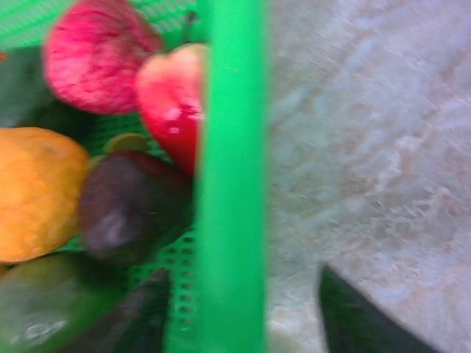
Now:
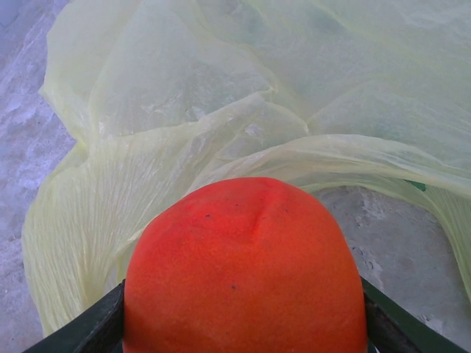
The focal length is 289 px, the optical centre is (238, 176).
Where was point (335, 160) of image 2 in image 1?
out of view
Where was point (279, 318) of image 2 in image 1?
moved
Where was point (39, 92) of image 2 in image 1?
out of view
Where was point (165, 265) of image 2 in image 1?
moved
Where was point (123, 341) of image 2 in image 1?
on the gripper
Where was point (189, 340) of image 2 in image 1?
moved
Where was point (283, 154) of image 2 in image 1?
out of view
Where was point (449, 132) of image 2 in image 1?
out of view
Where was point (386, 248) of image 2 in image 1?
out of view
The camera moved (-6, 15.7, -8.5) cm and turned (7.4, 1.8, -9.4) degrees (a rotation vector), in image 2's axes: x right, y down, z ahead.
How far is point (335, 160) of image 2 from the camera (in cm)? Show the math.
In image 1: out of view, so can't triangulate
Depth ≈ 20.1 cm
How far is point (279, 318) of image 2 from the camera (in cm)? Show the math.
In image 1: it moved, so can't triangulate
Depth ≈ 6.4 cm
